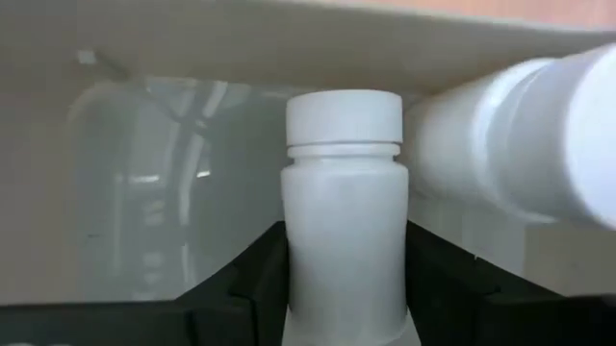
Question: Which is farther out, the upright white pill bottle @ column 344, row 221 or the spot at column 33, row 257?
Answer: spot at column 33, row 257

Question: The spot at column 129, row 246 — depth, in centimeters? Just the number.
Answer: 11.3

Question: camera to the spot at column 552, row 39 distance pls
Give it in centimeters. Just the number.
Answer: 7.6

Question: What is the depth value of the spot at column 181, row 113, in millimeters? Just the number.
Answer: 114

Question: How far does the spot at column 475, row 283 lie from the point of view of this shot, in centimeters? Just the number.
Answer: 6.2

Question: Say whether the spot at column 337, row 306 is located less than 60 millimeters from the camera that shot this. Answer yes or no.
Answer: no

